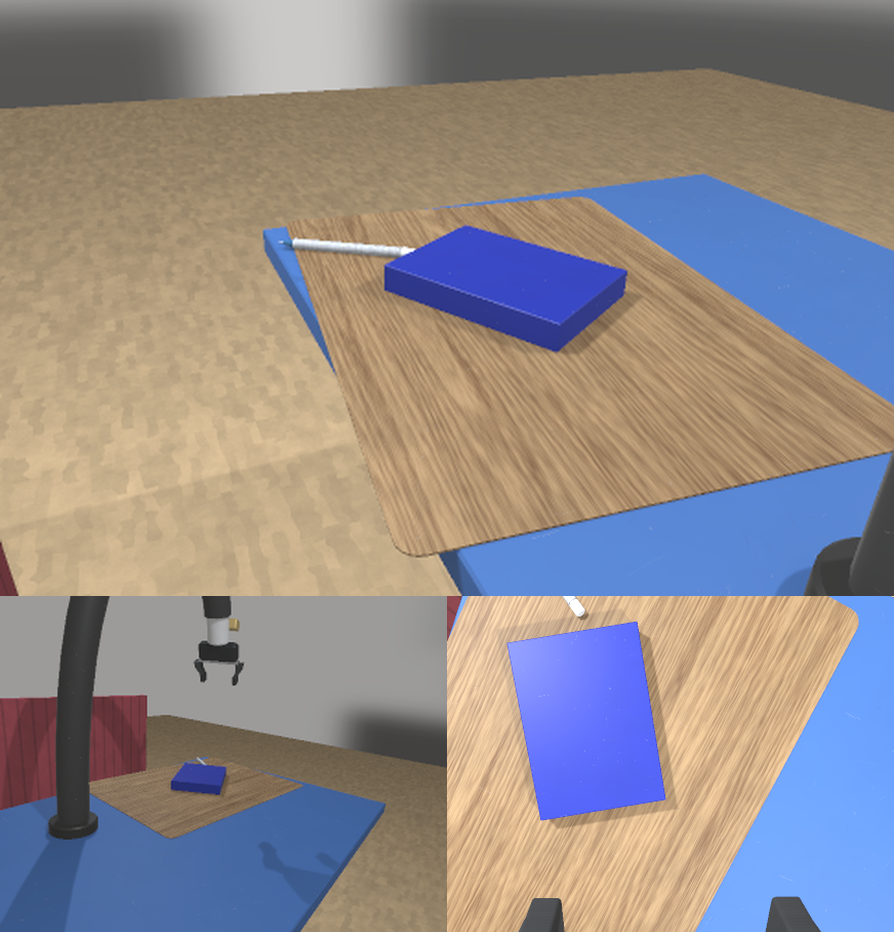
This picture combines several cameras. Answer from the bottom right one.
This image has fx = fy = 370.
the box @ column 587, row 721 distance to camera (m) = 0.381
the point at column 493, row 706 depth from viewpoint (m) = 0.398
the point at column 753, row 860 depth value (m) = 0.425
camera depth of the point at column 884, row 691 (m) = 0.437
Euclidean distance the point at column 528, row 894 to the box @ column 587, row 721 (m) = 0.207
